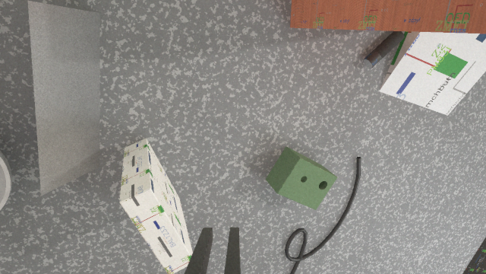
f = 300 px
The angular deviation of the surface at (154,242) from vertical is 90 degrees.
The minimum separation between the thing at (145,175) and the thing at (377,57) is 25.8 cm.
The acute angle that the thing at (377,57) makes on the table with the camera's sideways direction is 39 degrees.
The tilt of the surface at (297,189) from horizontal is 0 degrees.
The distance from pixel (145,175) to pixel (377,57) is 28.0 cm.
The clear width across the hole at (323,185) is 1.2 cm.
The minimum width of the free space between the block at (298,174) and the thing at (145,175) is 10.5 cm.
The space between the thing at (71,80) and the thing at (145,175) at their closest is 2.2 cm.
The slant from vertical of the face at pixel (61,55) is 35 degrees.
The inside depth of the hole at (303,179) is 0.5 cm.
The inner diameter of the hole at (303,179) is 0.8 cm.
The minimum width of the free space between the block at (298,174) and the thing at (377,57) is 12.9 cm.
